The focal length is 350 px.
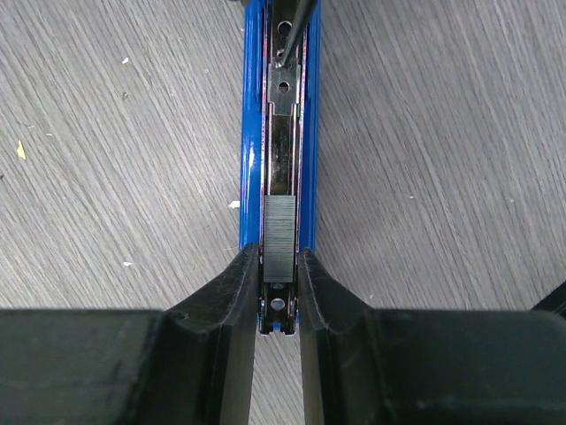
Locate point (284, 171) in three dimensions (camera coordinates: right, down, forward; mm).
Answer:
(0, -15, 128)

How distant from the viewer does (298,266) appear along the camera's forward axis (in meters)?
0.12

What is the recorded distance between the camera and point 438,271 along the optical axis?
0.17 m

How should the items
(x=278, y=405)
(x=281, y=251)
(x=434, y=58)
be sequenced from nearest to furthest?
(x=281, y=251), (x=434, y=58), (x=278, y=405)

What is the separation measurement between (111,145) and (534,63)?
19.6 cm

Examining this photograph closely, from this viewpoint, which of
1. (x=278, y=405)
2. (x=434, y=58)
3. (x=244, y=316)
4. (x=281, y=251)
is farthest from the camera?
(x=278, y=405)

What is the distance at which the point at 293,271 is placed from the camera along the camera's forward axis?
134 mm

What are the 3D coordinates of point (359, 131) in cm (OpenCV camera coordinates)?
(3.5, -3.7, 15.9)

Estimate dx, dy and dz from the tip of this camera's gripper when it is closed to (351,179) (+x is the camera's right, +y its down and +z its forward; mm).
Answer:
(34, -33, 14)

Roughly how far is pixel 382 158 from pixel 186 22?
10.7 centimetres

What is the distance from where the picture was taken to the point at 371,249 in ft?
0.56

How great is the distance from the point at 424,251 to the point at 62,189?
17.8 centimetres

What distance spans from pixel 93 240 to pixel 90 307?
0.117 ft

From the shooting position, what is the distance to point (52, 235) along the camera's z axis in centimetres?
16.8

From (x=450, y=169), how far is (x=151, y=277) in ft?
0.51

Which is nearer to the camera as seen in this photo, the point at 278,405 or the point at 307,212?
the point at 307,212

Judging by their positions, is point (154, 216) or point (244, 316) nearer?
point (244, 316)

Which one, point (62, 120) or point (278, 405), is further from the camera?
point (278, 405)

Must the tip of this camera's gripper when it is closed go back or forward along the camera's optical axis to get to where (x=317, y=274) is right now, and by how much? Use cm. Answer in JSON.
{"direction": "back", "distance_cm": 4.2}

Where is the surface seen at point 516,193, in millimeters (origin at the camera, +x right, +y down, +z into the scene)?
(111, -9, 165)

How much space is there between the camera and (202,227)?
0.549 ft

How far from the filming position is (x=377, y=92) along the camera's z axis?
15.6cm

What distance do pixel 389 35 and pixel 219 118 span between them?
8.4 centimetres

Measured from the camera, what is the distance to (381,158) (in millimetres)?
162

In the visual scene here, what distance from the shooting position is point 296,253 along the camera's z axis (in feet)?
0.44

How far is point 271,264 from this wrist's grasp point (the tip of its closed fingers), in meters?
0.02

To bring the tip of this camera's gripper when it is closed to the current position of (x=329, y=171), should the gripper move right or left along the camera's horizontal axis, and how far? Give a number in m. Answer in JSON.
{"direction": "right", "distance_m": 0.024}
